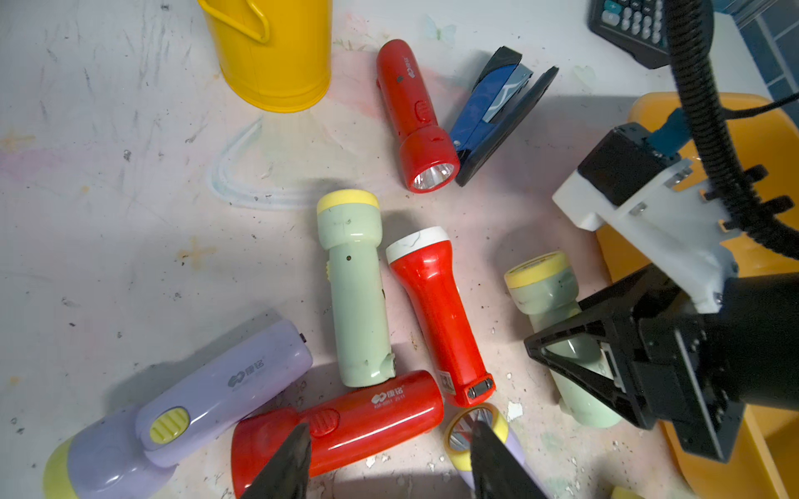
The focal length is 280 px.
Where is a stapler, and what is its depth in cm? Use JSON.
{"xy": [484, 127], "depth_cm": 25.2}
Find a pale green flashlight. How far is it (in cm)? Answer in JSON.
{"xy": [348, 210], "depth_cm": 18.4}
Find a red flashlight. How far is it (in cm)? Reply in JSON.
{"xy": [420, 255], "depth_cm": 19.2}
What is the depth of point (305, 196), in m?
0.23
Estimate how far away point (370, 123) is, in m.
0.26
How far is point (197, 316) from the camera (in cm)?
19.0
